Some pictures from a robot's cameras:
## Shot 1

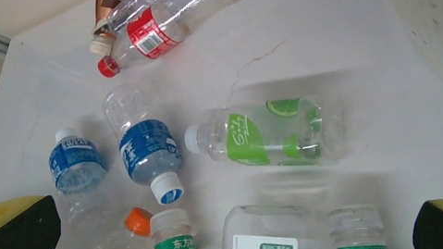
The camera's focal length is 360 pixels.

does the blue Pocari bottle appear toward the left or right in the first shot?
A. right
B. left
B

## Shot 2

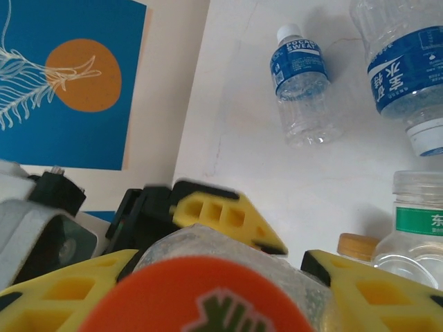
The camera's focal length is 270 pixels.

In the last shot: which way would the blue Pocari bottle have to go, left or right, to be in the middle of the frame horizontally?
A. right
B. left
B

